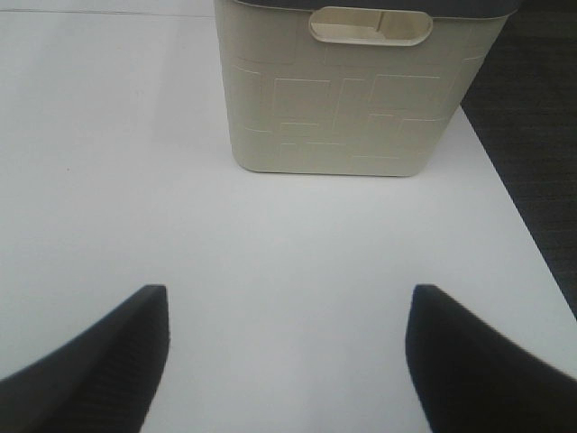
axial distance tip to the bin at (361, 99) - 245 mm.
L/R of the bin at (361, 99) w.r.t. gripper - Right.
